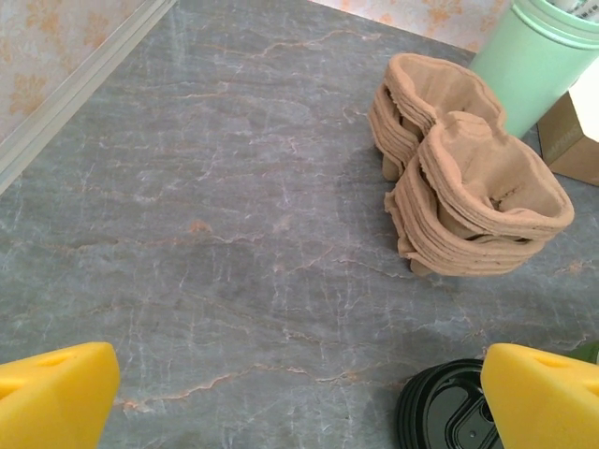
Along the tool axis, the brown pulp cup carrier located at (489, 180) sits beyond the tool tip by 23.1 centimeters.
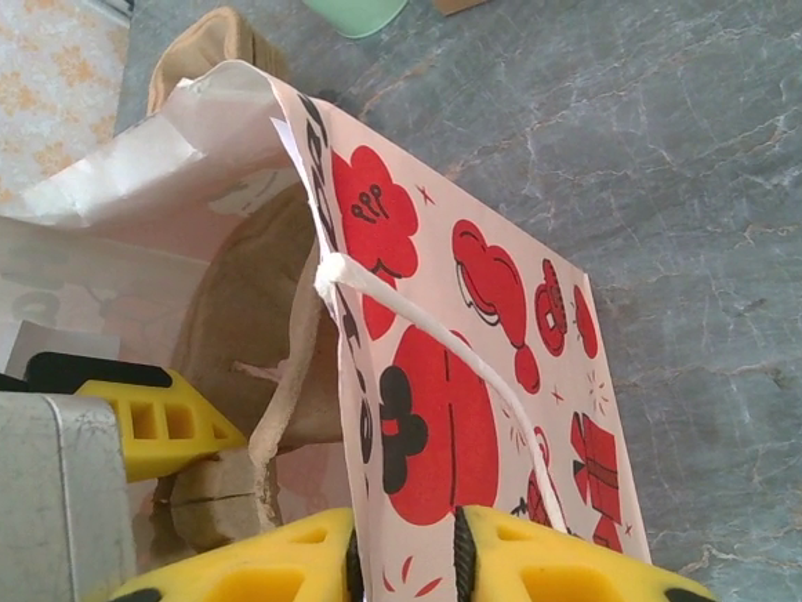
Along the tool axis, the white loop handle sits beyond the tool tip by 2.5 centimeters.
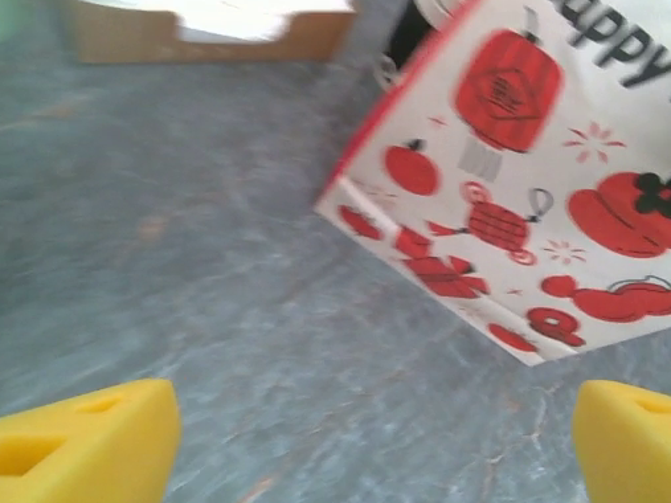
Along the tool axis, the paper bag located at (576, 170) sits beyond the tool tip by 15.6 centimeters.
